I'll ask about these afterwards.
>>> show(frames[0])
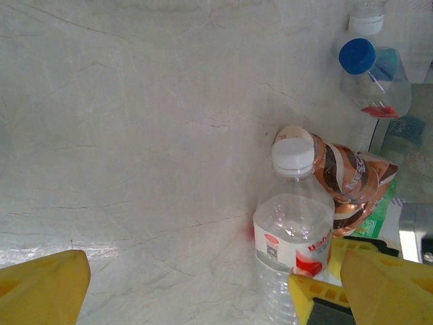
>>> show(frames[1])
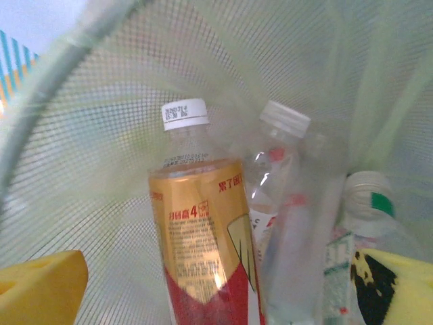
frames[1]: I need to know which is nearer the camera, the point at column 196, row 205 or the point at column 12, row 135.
The point at column 12, row 135
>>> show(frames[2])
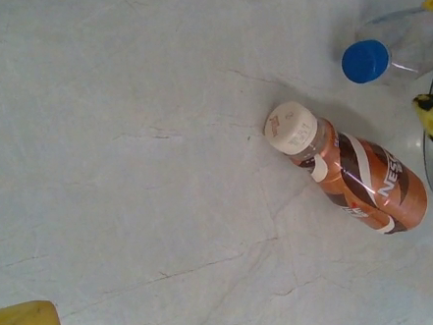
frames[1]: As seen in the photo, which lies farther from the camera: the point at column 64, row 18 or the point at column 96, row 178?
The point at column 64, row 18
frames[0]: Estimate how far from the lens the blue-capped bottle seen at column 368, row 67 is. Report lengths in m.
0.261 m
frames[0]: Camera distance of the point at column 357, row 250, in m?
0.086 m
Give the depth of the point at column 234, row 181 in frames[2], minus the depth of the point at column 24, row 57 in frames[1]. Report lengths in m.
-0.044 m
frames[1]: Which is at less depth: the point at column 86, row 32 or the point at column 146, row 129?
The point at column 86, row 32
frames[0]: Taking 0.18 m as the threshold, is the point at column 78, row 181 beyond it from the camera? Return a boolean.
False
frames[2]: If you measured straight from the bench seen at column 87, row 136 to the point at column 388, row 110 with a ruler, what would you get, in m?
0.308 m
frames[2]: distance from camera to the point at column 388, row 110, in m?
0.380 m
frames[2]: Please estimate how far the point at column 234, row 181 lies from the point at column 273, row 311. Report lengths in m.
0.118 m
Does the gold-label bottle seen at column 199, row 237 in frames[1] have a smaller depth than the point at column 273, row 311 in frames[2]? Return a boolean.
True
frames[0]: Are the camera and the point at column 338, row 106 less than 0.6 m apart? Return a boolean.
True
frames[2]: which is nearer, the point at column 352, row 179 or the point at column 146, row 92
The point at column 146, row 92
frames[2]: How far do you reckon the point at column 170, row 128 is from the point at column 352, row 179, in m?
0.135 m
